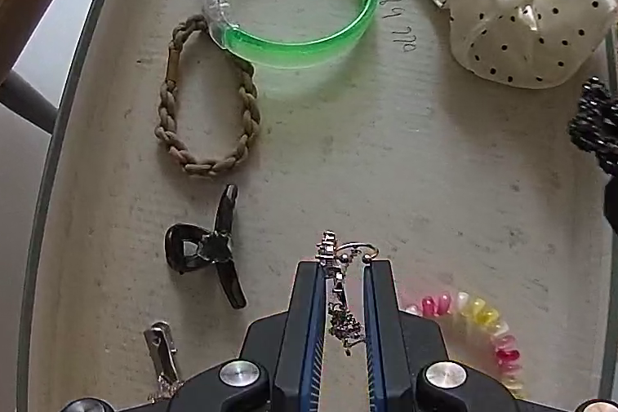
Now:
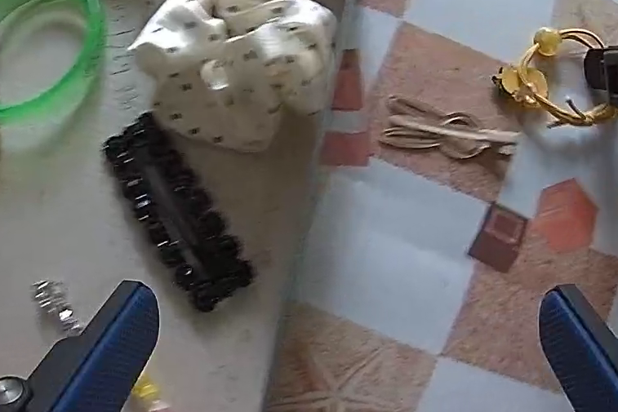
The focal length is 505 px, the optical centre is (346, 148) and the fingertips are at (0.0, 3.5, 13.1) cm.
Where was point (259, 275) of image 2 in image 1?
[554, 195]
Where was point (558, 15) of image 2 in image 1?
out of view
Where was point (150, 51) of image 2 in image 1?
out of view
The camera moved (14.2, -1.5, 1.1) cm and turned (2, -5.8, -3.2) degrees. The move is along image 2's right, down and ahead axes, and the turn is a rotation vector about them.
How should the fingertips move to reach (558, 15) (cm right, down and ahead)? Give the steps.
Same point in image 1: out of view, so can't triangulate
Estimated depth ≈ 22.5 cm
Right of the camera ≈ 10.4 cm
Down from the camera ≈ -6.5 cm
Offset = (right, down, depth) - fingertips = (10.4, -6.5, 22.5) - (0.0, 3.5, 13.1) = (10.4, -10.0, 9.4) cm
Between the fingers? no
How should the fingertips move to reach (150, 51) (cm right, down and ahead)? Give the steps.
Same point in image 1: out of view, so can't triangulate
Estimated depth ≈ 17.0 cm
Right of the camera ≈ -7.1 cm
Down from the camera ≈ -3.5 cm
Offset = (right, down, depth) - fingertips = (-7.1, -3.5, 17.0) - (0.0, 3.5, 13.1) = (-7.1, -7.0, 3.9) cm
Between the fingers? no
